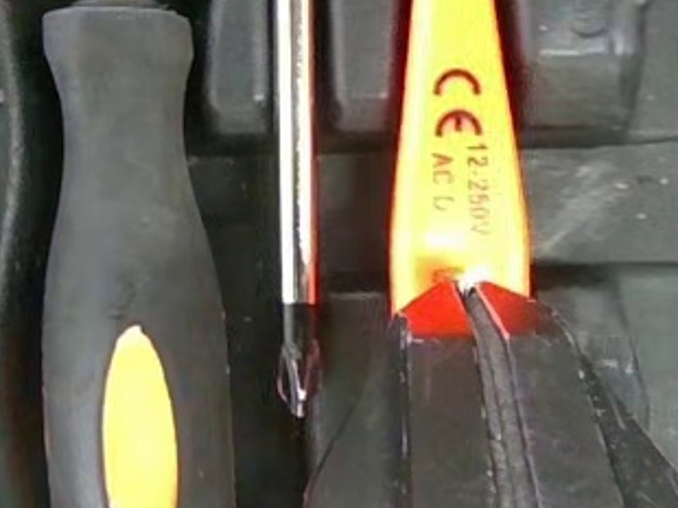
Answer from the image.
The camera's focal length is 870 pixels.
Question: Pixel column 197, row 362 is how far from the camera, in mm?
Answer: 105 mm.

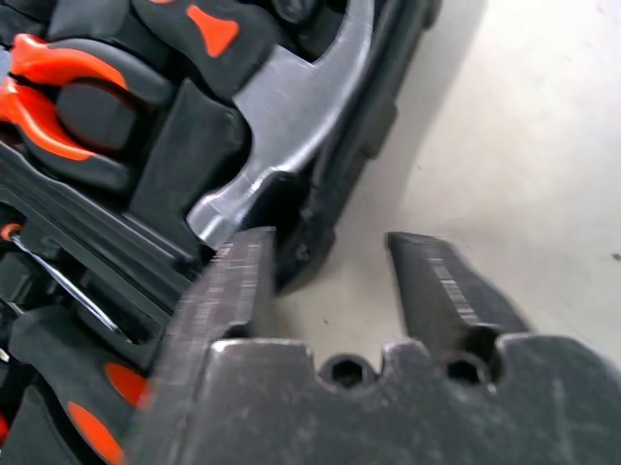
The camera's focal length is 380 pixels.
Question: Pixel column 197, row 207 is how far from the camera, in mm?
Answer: 119 mm.

